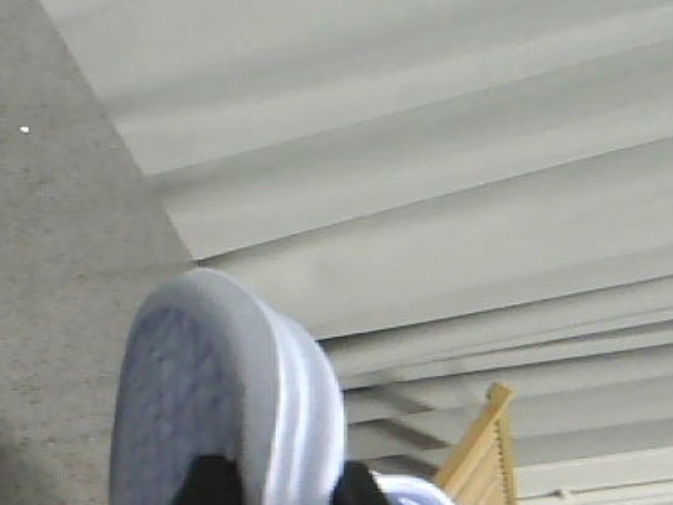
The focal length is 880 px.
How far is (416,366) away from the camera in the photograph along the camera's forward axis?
105.0 centimetres

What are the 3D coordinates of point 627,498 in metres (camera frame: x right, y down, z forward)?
(0.441, 0.375, 1.371)

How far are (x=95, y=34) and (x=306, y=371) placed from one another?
55.6 centimetres

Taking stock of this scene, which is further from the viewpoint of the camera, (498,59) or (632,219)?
(632,219)

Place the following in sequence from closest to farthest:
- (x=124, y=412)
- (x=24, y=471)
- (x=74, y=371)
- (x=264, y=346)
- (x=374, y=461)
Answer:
1. (x=264, y=346)
2. (x=124, y=412)
3. (x=24, y=471)
4. (x=74, y=371)
5. (x=374, y=461)

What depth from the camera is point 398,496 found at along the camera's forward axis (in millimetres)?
177

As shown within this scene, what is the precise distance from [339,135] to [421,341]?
13.10 inches

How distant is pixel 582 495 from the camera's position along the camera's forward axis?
4.465 ft

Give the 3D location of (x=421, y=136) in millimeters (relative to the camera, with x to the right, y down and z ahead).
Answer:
(70, -95, 739)

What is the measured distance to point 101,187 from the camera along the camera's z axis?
622 millimetres

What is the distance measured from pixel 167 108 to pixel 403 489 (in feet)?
1.77

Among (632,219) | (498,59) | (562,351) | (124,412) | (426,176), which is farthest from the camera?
(562,351)

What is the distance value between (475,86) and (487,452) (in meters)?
0.53

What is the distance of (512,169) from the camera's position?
749 mm

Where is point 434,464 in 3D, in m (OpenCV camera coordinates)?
(0.140, 0.305, 1.271)

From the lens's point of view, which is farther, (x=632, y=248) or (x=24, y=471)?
(x=632, y=248)

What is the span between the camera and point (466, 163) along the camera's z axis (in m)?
0.75

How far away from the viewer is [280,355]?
112 mm

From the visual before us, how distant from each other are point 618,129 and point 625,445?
0.65 metres

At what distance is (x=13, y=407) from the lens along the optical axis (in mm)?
449

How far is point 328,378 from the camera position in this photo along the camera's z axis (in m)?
0.12

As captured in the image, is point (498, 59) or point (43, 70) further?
point (498, 59)

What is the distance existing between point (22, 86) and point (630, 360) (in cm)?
78.0
